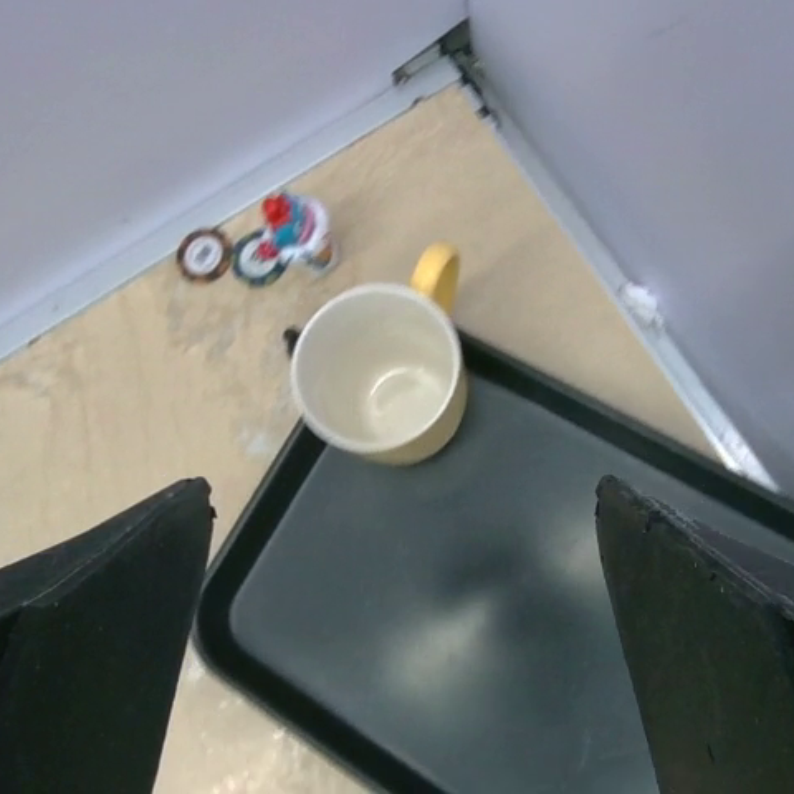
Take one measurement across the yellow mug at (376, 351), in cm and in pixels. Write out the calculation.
True span ≈ 8.6 cm
Edges: (372, 283), (385, 461)
Span in the image = √((385 - 372)² + (461 - 283)²) = 178 px
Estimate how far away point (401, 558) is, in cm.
41.9
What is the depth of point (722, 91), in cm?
27.6
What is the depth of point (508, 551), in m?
0.41
